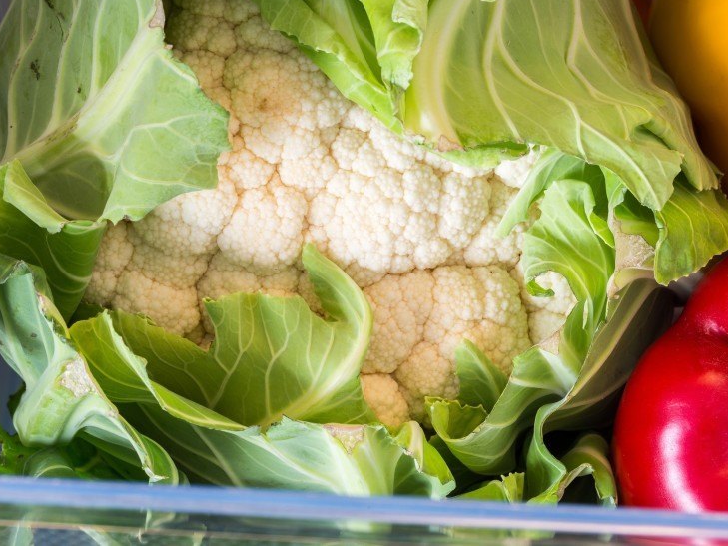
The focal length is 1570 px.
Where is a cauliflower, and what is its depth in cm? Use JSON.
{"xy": [328, 209], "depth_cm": 44.9}
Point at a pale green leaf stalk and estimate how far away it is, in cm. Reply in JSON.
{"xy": [11, 333], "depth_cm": 42.9}
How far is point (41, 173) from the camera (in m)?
0.427
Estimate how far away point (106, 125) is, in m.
0.420
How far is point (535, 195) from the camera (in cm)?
44.8
